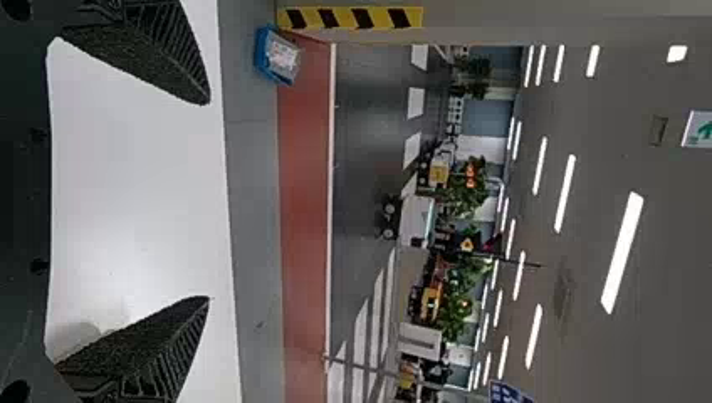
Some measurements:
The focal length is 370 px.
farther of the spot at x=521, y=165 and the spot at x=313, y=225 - the spot at x=521, y=165
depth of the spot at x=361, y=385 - 557cm
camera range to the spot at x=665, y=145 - 306cm
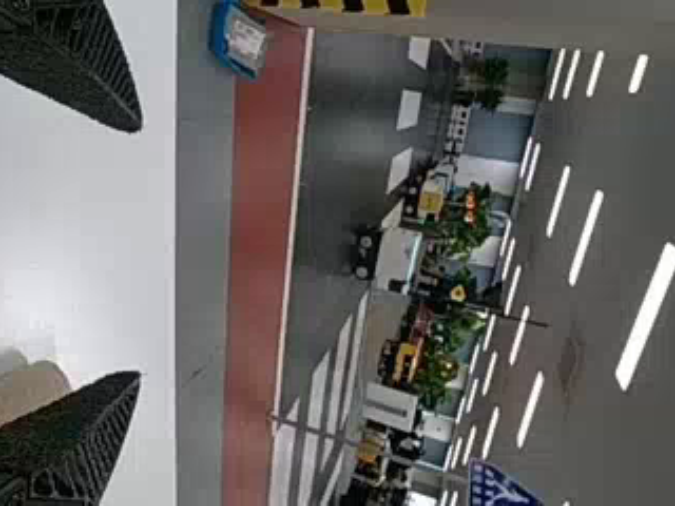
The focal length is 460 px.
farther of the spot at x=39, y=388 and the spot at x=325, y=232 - the spot at x=325, y=232
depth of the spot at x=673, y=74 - 429cm
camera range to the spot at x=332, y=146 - 373cm
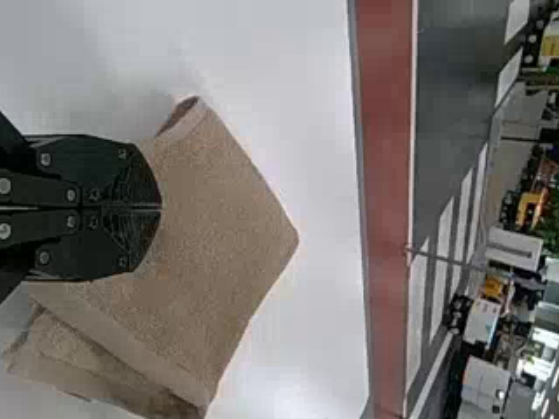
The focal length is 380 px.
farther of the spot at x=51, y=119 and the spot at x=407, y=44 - the spot at x=407, y=44
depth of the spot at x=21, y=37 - 21cm
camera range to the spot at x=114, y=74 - 25cm
